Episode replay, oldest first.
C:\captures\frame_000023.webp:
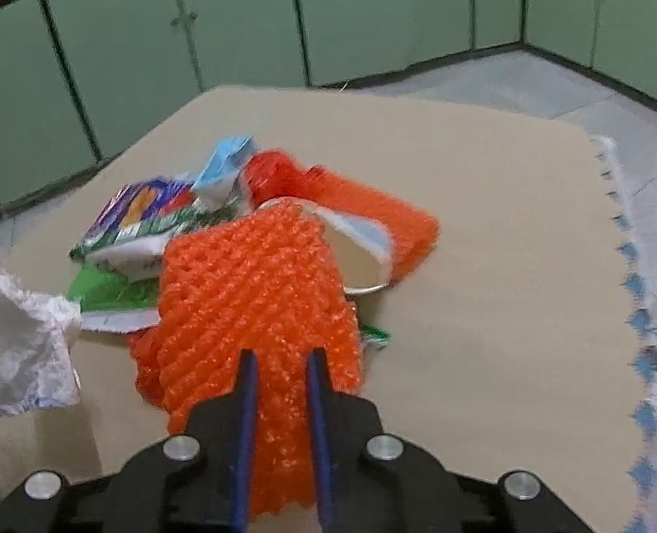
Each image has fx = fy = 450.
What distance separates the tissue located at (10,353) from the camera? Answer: around 16.4 cm
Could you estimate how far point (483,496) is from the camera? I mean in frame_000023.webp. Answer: around 7.4 cm
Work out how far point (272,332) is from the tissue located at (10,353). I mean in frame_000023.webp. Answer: around 13.2 cm
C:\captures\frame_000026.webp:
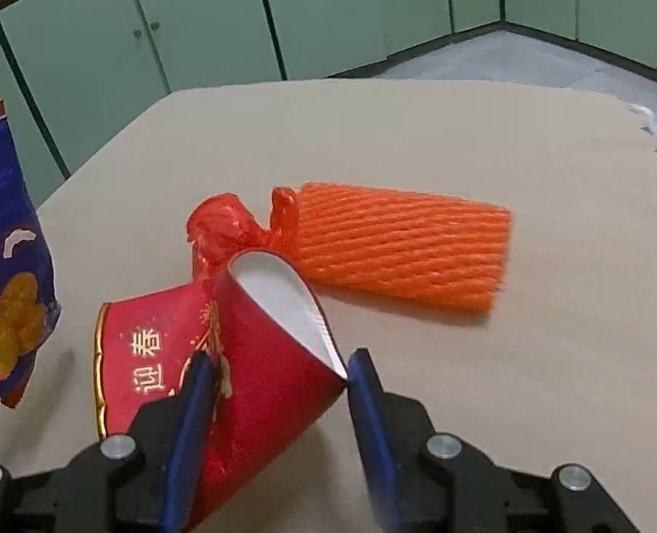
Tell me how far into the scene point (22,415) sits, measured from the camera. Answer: around 20.3 cm
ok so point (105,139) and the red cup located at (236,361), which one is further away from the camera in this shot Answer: point (105,139)
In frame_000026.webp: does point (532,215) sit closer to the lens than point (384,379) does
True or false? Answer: false
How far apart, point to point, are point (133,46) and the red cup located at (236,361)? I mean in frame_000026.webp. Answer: around 144.8 cm
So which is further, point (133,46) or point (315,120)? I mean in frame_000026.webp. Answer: point (133,46)
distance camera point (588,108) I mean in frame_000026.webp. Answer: around 34.6 cm
